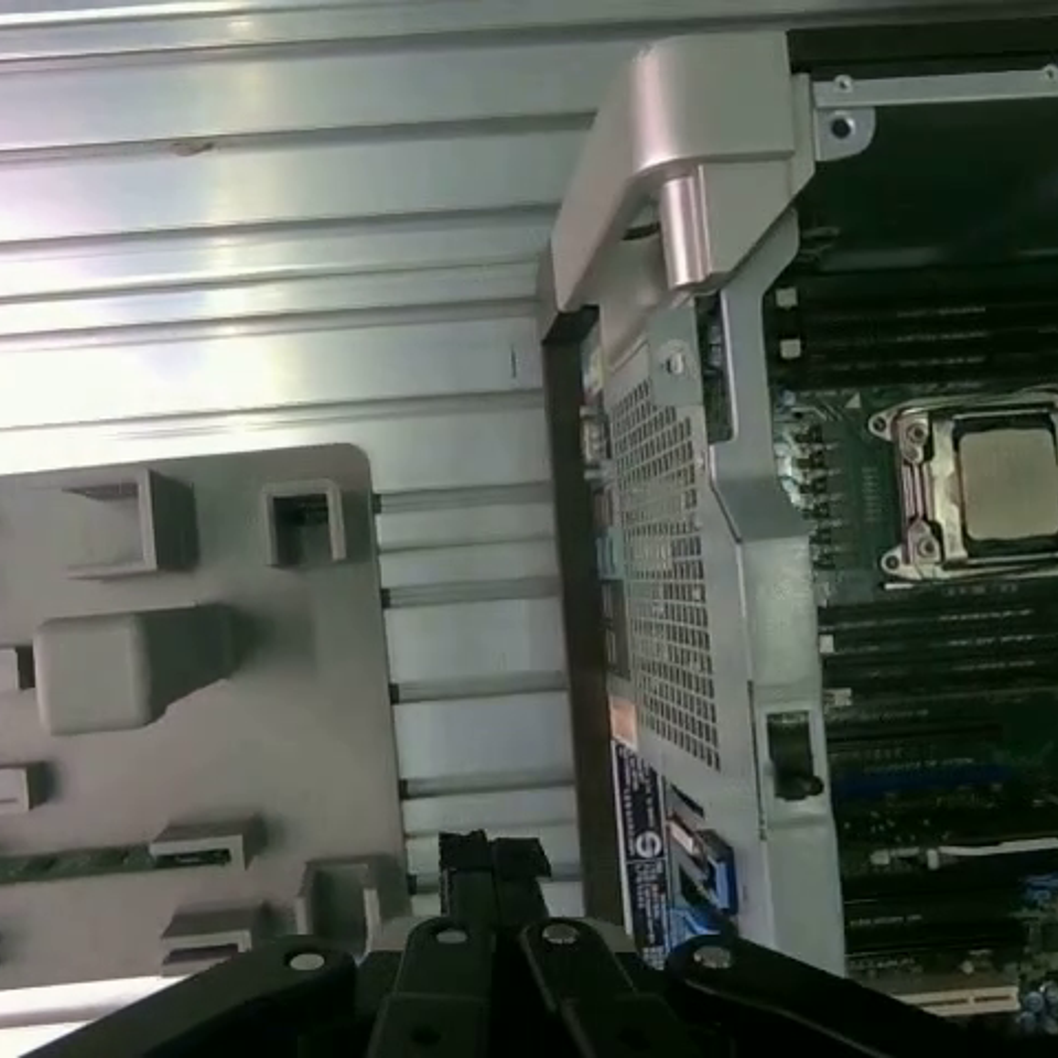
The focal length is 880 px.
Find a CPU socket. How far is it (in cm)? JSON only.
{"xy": [999, 472], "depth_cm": 34.5}
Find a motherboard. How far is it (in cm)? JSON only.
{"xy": [959, 406], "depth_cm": 34.9}
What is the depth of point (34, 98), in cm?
37.0
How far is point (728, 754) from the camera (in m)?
0.214
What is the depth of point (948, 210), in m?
0.294
